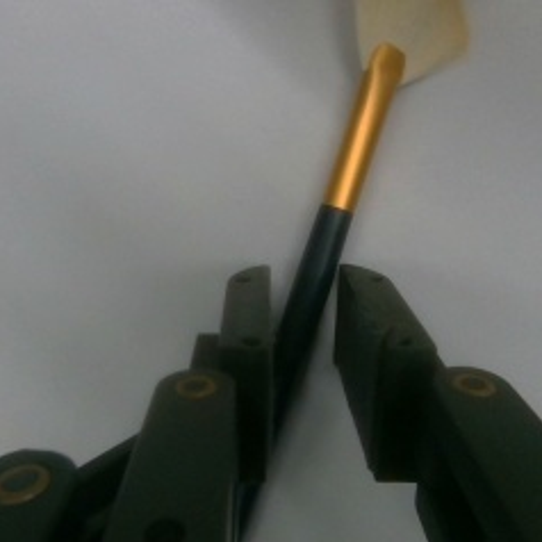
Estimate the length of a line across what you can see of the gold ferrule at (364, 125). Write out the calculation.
Actual span ≈ 3.6 cm
Opposite edges: (336, 205), (393, 46)
Apparent span = √((393 − 336)² + (205 − 46)²) = 169 px
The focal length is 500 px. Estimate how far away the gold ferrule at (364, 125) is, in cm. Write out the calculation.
Distance = focal length × actual span / apparent span = 500 × 3.6 / 169 = 10.7 cm
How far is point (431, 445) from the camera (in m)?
0.068
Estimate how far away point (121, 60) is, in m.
0.111
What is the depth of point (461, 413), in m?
0.062
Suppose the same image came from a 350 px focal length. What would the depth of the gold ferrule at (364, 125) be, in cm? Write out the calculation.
Distance = focal length × actual span / apparent span = 350 × 3.6 / 169 = 7.5 cm
